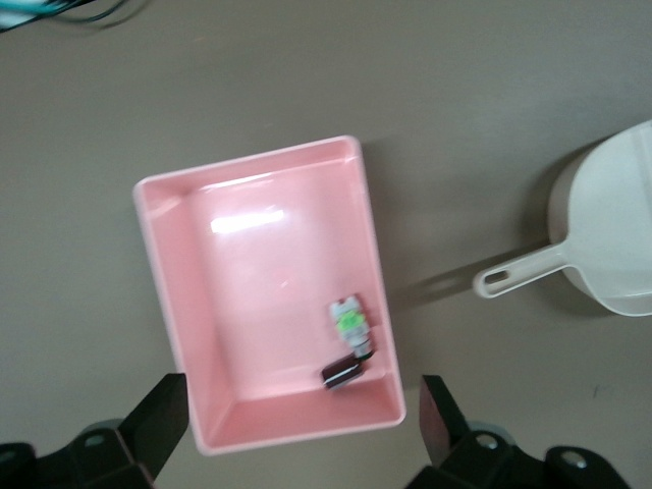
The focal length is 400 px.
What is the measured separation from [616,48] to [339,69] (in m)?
0.345

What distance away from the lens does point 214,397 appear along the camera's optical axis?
0.497 meters

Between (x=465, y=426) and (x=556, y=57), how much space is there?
1.749 feet

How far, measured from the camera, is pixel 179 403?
5.71 inches

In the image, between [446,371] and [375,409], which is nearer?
[375,409]

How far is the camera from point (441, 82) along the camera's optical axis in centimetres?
49.6

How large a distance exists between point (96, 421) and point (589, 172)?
74.6cm

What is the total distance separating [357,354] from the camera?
0.509 metres

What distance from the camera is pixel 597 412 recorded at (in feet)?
1.759

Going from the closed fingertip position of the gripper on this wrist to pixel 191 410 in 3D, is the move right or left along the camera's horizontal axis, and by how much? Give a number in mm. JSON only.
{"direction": "left", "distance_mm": 147}

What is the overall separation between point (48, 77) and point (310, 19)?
347 mm

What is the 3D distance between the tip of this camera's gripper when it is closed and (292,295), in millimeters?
366

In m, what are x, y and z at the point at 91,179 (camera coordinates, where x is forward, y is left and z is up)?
(0.520, 0.316, 0.092)

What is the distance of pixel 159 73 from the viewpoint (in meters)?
0.503

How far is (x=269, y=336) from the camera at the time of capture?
1.758 feet

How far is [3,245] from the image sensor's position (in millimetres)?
532

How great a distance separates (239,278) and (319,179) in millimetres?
168

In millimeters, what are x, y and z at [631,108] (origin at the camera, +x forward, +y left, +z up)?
(494, -381, 177)

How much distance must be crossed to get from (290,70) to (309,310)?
0.310m

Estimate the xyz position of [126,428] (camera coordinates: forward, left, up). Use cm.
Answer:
(11.6, 6.0, -5.3)

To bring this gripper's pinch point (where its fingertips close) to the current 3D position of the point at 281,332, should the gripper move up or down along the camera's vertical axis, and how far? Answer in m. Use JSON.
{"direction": "down", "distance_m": 0.051}

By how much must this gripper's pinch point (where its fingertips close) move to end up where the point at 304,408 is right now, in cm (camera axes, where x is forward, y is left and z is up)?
(33.8, 2.2, -14.1)

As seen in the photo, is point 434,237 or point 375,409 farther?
point 434,237

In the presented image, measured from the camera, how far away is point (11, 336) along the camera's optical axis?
54.5cm
